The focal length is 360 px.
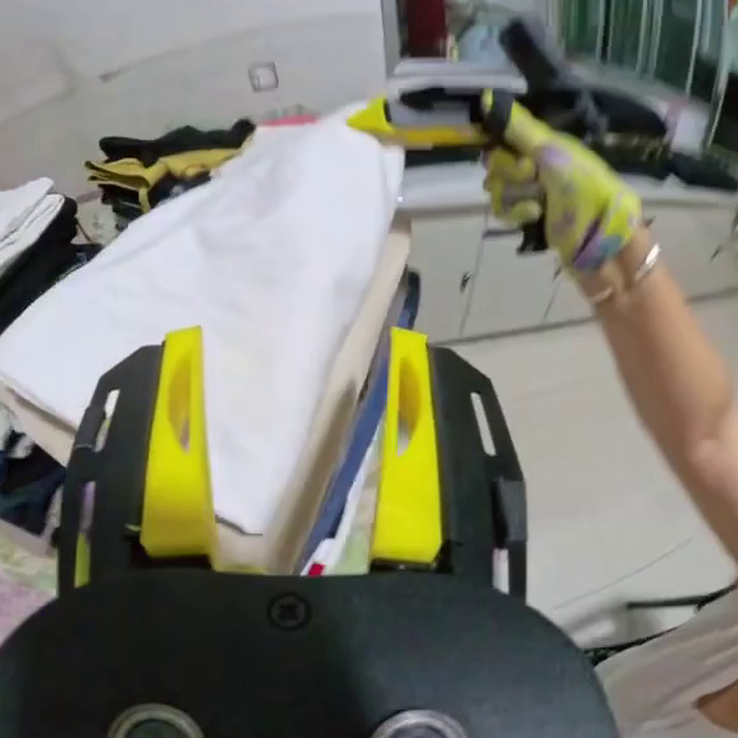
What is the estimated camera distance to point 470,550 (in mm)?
69

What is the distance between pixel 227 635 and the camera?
1.73 inches

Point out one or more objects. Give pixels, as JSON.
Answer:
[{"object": "folded white long-sleeve shirt", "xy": [240, 277]}]

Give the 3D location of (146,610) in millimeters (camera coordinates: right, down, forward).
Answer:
(-32, 39, 43)

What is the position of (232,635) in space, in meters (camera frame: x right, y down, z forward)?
(-0.018, 0.040, 0.044)

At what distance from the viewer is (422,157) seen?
91.0cm

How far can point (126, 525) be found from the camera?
59 millimetres

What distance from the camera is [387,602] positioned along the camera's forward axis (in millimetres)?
52

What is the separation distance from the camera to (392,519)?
0.071m

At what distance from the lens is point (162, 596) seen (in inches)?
1.80

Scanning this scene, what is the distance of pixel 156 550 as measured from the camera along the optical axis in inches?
2.25

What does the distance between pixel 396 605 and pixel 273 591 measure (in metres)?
0.019

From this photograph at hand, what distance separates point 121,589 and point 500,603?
6.2 cm
